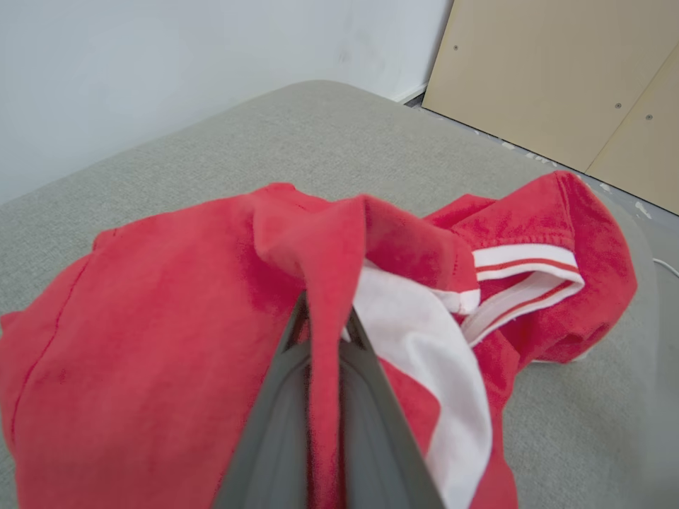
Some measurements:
Q: In this picture, how far from the camera is the wooden board at <605, 85>? A rough figure will do. Write numbers in words.
A: ninety centimetres
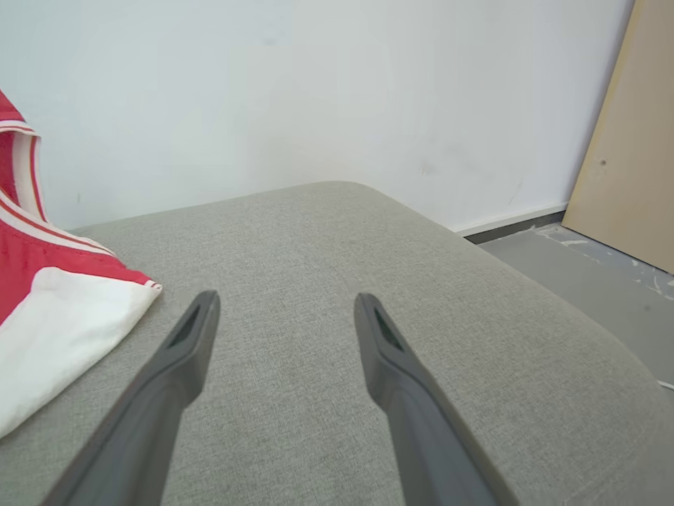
Q: In this picture, how far from the camera is the point at <521, 373>? A rough figure will do. Write numbers in words.
A: twenty-five centimetres
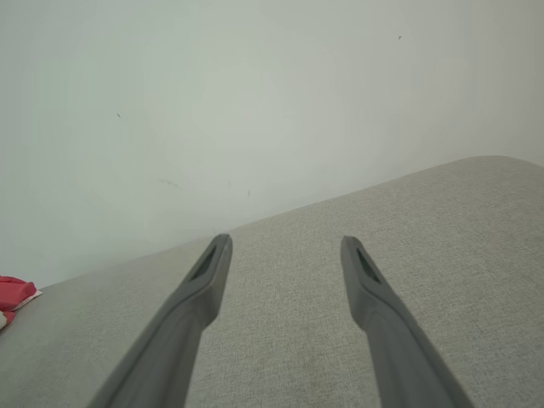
Q: In this picture, how far from the camera is the point at <429, 158>? A rough figure will do. Write numbers in words.
A: fifty-nine centimetres
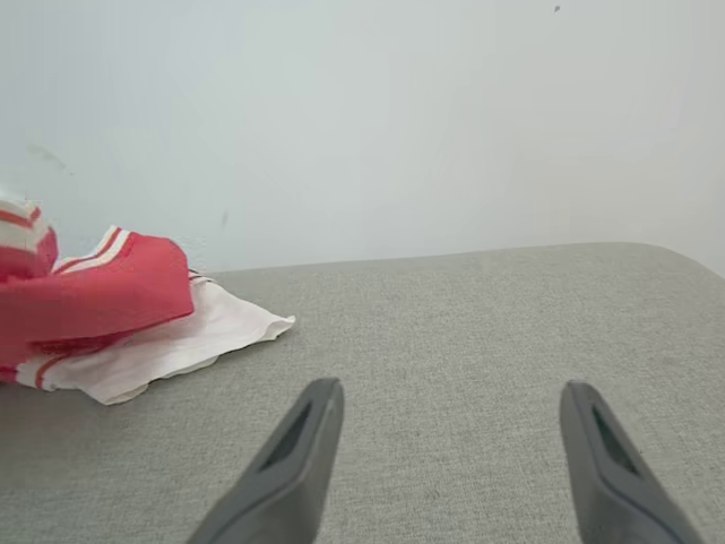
Q: In this picture, how far from the camera is the point at <377, 230>? A rough figure will do. Write numbers in words.
A: sixty-eight centimetres
